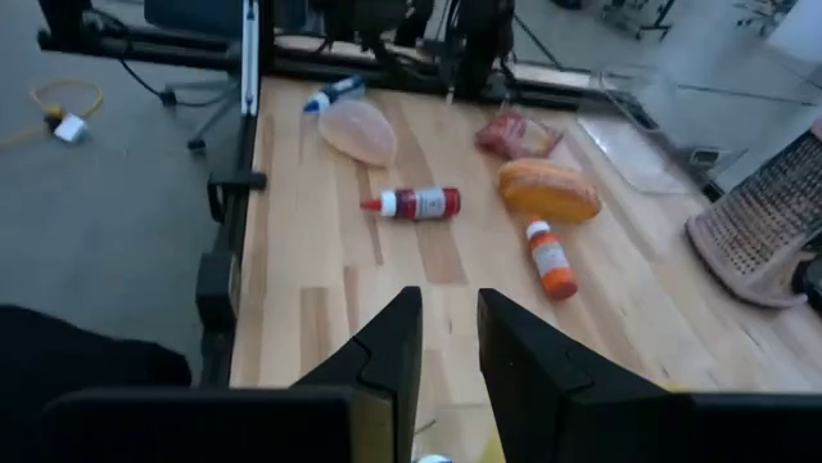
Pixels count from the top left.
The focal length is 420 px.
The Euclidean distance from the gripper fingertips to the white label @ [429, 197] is 384 millimetres.
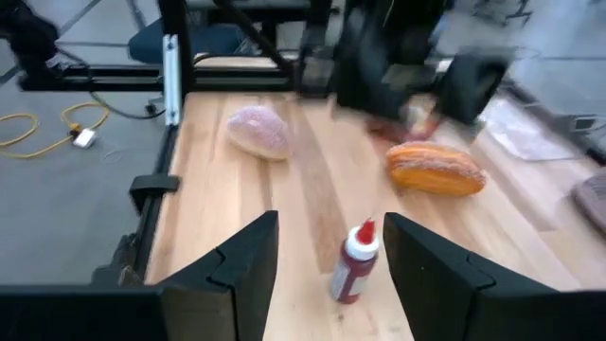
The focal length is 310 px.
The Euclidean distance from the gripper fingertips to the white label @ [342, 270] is 194 millimetres.
